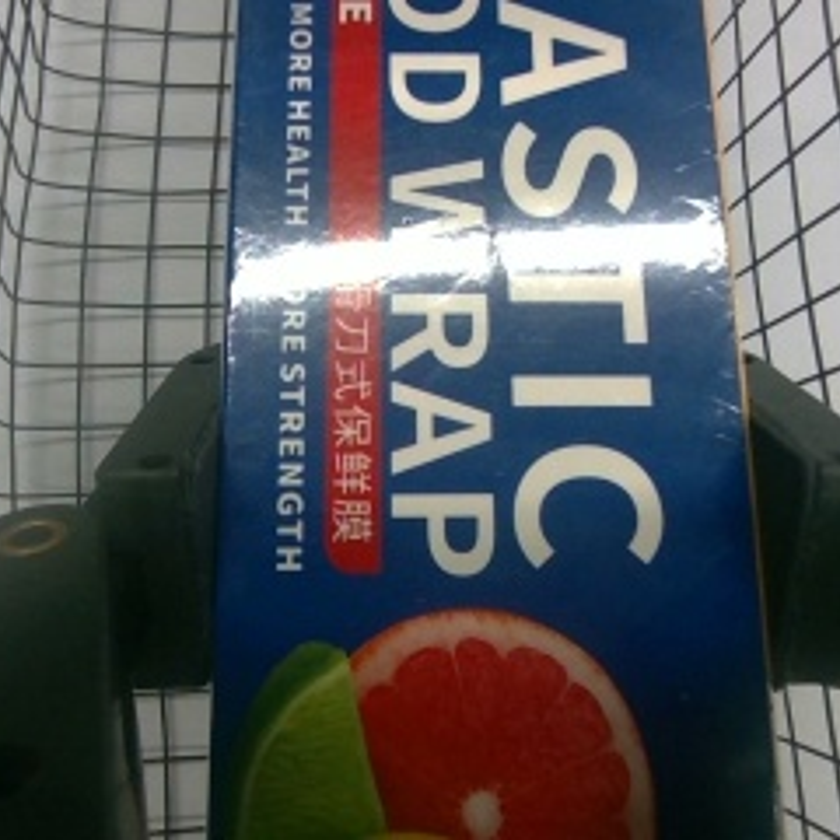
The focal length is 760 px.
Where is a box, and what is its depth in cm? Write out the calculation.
Position in the image: (491, 680)
Opposite edges: (225, 419), (743, 419)
Span in the image = 743 - 225 = 518 px
True span ≈ 4.4 cm
Depth = focal length × true span / span in the image = 760 × 4.4 / 518 = 6.5 cm
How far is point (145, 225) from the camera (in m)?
0.16
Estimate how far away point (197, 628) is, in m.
0.06
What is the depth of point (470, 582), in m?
0.06
